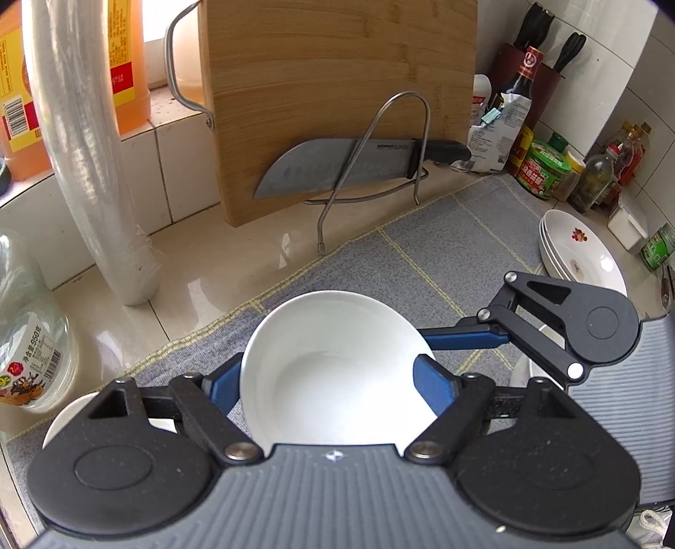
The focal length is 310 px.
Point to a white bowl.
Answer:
(338, 363)

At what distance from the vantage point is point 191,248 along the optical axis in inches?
10.67

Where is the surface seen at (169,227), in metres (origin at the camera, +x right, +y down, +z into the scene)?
(-0.163, -0.056, 0.279)

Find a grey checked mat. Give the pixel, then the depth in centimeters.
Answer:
[443, 237], 34.5 centimeters

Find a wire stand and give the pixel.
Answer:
[380, 178]

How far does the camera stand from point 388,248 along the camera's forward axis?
1.031ft

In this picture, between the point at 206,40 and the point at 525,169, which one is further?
the point at 525,169

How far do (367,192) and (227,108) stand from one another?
0.723 ft

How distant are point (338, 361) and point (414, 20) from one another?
31.4 centimetres

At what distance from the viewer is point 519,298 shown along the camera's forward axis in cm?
15.3

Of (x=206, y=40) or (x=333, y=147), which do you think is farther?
(x=333, y=147)

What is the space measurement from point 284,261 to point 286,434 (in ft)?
0.556

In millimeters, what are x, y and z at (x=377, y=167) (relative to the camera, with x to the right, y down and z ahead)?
(42, -110, 283)

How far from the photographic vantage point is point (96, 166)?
130mm

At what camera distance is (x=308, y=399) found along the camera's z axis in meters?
0.160

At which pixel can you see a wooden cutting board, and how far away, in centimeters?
(338, 93), 21.6 centimeters

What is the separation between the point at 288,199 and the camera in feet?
0.794

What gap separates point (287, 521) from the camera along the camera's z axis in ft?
0.124

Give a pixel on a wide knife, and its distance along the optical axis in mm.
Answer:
(338, 169), 253 mm

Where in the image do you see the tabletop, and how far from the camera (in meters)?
(262, 254), 0.282 meters

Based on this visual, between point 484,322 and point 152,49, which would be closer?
point 484,322

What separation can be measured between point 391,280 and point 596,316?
195 mm

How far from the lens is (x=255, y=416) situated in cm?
13.2
